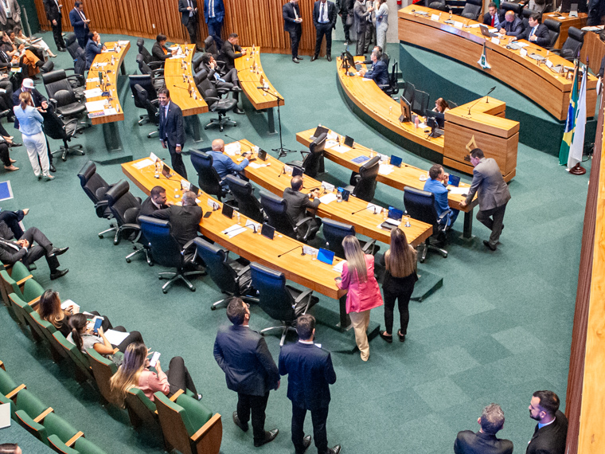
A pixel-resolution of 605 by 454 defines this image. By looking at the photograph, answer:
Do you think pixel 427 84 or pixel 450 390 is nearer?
pixel 450 390

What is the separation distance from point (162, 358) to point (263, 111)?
6700 millimetres

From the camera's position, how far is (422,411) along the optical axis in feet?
18.5

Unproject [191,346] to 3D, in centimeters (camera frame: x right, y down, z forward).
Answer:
(-111, 120, 667)

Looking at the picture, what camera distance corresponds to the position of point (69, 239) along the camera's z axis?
28.8ft

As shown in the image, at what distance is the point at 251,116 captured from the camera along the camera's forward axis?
12404mm

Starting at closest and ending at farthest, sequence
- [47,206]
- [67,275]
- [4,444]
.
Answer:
[4,444]
[67,275]
[47,206]

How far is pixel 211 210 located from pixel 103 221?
2.00 metres

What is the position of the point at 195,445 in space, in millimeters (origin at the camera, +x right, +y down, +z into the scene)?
(-798, 1634, 4941)

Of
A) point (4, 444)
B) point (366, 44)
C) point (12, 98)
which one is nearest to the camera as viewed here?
point (4, 444)

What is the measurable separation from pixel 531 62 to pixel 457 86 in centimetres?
142

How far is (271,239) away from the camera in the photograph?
7.32 metres

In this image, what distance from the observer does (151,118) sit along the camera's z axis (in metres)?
12.3

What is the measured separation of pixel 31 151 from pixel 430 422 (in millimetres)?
7520

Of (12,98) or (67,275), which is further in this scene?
(12,98)

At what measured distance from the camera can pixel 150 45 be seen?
678 inches

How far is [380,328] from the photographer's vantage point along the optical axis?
22.1 ft

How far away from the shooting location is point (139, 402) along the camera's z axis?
17.0 feet

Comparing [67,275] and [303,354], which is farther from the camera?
[67,275]

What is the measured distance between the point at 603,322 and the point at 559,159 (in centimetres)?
693

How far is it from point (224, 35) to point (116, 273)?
33.8 feet

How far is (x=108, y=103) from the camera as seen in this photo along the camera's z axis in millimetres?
10783

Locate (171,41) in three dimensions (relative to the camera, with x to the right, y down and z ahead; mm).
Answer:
(-3361, -4761, 17366)
